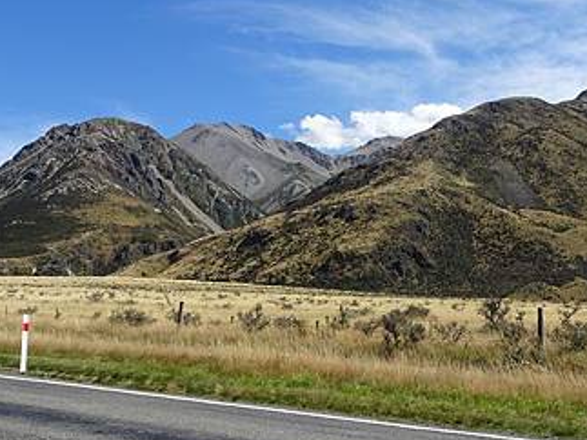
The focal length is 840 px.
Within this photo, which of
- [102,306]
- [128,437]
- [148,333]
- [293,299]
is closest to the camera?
[128,437]

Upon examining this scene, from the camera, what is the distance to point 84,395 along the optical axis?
1438cm

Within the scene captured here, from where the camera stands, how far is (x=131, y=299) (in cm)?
6346

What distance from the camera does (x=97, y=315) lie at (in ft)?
127

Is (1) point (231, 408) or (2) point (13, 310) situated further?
(2) point (13, 310)

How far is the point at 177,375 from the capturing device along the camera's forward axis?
16691 millimetres

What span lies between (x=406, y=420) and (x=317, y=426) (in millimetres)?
1545

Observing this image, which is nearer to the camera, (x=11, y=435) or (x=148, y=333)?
(x=11, y=435)

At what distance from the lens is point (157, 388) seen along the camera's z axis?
1560 cm

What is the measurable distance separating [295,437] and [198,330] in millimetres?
14327

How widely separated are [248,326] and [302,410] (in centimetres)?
1367

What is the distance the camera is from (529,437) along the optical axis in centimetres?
1073

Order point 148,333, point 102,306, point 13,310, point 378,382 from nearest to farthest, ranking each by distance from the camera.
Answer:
point 378,382 < point 148,333 < point 13,310 < point 102,306

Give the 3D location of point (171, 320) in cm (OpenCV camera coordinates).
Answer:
(-486, 409, 3483)

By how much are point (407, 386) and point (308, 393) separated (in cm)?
198

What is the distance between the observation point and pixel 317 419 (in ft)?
39.4

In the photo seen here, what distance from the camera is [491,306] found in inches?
1188

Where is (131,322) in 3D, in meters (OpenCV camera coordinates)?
(-5.60, 3.60, 30.31)

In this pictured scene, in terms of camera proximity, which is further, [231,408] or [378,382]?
[378,382]

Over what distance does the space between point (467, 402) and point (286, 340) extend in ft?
28.1

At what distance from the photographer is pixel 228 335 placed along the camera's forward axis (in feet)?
75.5

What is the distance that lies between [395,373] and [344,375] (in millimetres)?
1002

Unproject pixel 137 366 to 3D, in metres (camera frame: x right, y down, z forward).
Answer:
(-3.24, 3.08, 18.18)
